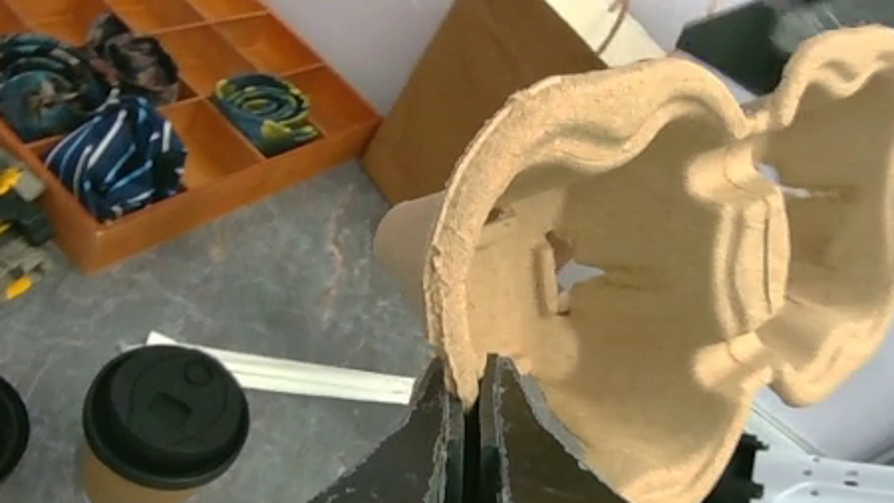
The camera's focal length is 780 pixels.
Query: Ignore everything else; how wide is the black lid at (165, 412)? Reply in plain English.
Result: The black lid at (165, 412) is approximately 8.6 cm in width.
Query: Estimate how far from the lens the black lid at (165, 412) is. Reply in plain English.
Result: The z-distance from the camera to the black lid at (165, 412) is 42.1 cm.
